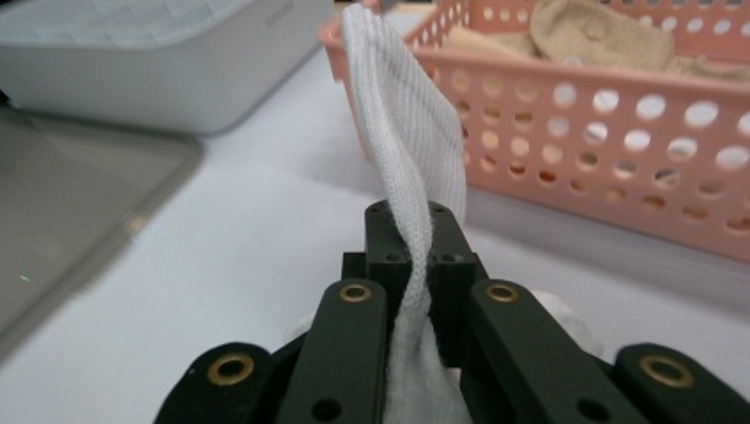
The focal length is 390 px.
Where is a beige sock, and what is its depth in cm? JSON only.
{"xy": [584, 32], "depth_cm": 28.4}
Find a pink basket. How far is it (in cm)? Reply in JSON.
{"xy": [616, 145], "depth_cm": 15.8}
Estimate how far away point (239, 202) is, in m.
0.249
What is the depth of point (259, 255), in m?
0.215
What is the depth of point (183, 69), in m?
0.264
